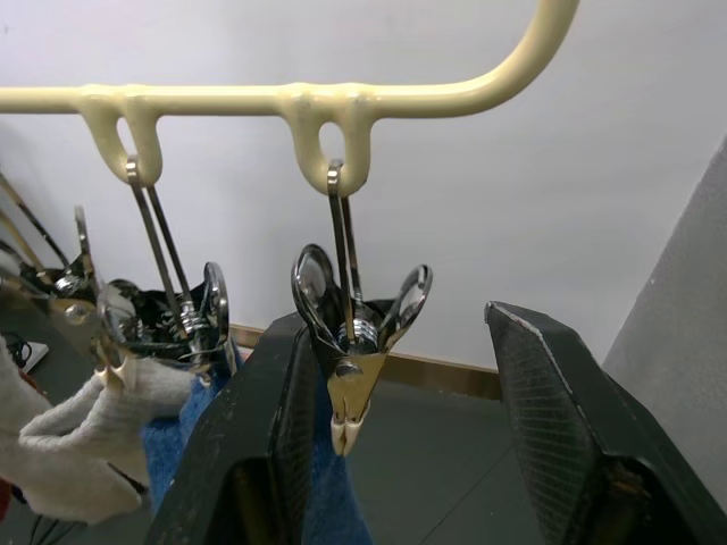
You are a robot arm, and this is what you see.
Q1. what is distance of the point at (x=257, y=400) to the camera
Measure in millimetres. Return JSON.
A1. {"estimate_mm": 69}

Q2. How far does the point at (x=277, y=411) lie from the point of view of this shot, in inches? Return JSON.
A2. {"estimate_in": 2.6}

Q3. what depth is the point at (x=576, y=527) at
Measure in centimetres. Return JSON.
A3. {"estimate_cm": 6.6}

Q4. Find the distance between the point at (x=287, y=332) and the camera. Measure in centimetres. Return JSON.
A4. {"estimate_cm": 8.8}

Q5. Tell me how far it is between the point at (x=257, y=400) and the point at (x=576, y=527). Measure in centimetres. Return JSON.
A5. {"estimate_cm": 5.2}

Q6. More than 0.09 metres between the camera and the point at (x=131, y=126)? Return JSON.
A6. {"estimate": true}

